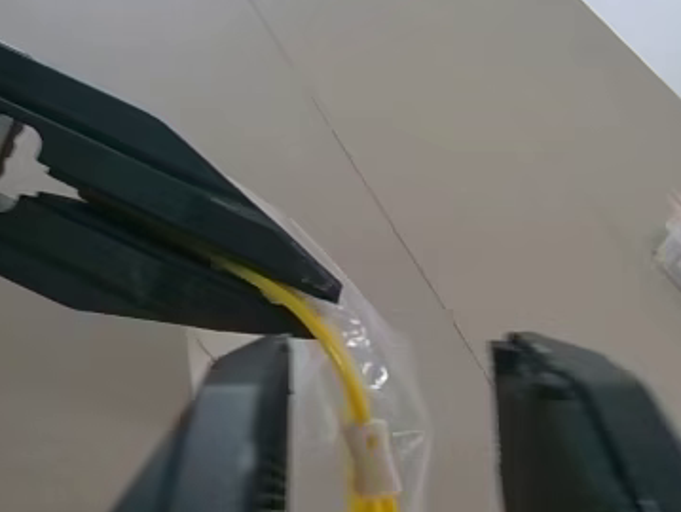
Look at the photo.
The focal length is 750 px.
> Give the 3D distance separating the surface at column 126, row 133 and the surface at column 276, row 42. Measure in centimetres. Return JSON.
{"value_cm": 29.4}
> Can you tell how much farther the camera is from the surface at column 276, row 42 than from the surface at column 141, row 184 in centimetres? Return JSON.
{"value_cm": 28.1}
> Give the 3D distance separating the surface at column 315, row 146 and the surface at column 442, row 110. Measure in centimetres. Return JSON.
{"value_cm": 11.3}
